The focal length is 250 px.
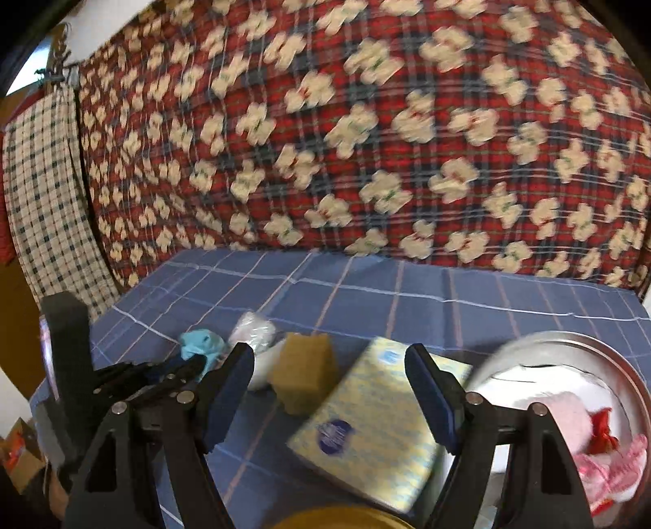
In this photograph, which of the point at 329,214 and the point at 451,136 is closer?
the point at 451,136

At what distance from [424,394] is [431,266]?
0.362 metres

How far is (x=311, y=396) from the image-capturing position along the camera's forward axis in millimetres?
184

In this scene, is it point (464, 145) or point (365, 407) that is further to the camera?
point (464, 145)

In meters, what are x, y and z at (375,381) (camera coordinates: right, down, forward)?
(0.036, 0.078, 0.179)

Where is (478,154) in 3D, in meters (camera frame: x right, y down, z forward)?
(0.221, -0.186, 0.285)

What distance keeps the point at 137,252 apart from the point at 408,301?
847 millimetres

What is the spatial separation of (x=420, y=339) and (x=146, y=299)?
488 millimetres

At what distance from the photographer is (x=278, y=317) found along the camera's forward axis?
0.336 m

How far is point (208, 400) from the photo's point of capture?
6.9 centimetres

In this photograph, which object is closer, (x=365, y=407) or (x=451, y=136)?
(x=365, y=407)

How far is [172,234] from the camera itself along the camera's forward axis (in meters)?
0.599

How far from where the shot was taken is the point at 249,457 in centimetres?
17.4

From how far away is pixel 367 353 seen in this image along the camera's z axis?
0.208 metres

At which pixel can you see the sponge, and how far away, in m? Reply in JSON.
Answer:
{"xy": [305, 370], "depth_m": 0.193}

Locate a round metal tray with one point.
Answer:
(590, 342)

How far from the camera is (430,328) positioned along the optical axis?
0.293 metres

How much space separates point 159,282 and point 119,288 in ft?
1.754

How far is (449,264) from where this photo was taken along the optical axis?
41.3 centimetres
